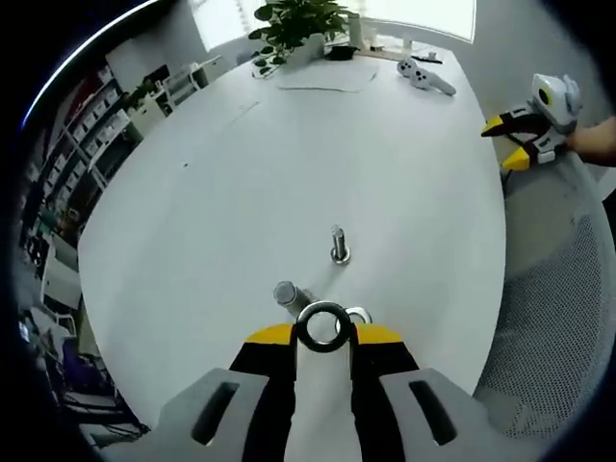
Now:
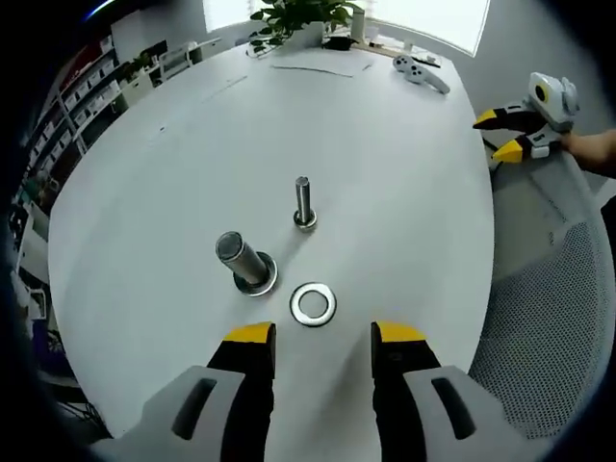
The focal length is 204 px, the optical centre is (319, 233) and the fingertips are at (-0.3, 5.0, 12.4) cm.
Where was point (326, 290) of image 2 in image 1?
[362, 311]
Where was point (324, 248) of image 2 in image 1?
[357, 275]
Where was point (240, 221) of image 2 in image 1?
[275, 254]
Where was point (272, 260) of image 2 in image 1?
[314, 292]
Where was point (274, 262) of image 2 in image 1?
[315, 292]
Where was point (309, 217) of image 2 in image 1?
[344, 253]
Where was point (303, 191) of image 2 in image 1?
[339, 239]
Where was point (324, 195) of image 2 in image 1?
[348, 220]
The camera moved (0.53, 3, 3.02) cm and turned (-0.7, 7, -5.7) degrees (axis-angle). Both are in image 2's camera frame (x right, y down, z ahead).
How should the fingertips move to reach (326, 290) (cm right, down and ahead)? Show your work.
Match in image 1: (362, 311)
Lens distortion: too large to triangulate
Depth by eye ~ 15.7 cm
Right of the camera = (x - centre x) * depth / focal length = (326 - 319) * 15.7 / 204 = 0.5 cm
Down from the camera = (y - centre y) * depth / focal length = (290 - 233) * 15.7 / 204 = 4.4 cm
From the fingertips = (right, down, depth) - fingertips = (0.5, 4.4, 15.7) - (-0.3, 5.0, 12.4) = (0.8, -0.6, 3.3) cm
Between the fingers? no
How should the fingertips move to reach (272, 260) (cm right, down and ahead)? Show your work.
Match in image 1: (314, 292)
Lens distortion: small
Corrected for the turn = (314, 292) rotated by (0.7, -7, 5.7) degrees = (283, 288)
Shift in y = 288 - 260 = 28 px
Pixels from centre = 288 - 233 = 55 px
Depth = (focal length * move down - pixels from centre * move ahead) / shift = (204 * 3 - 55 * 3.02) / 28 = (612 - 166.1) / 28 = 445.9 / 28 = 15.9 cm
Right of the camera = (x - centre x) * depth / focal length = (272 - 319) * 15.9 / 204 = -3.7 cm
Down from the camera = (y - centre y) * depth / focal length = (260 - 233) * 15.9 / 204 = 2.1 cm
From the fingertips = (right, down, depth) - fingertips = (-3.7, 2.1, 15.9) - (-0.3, 5.0, 12.4) = (-3.4, -2.9, 3.5) cm
Between the fingers? no
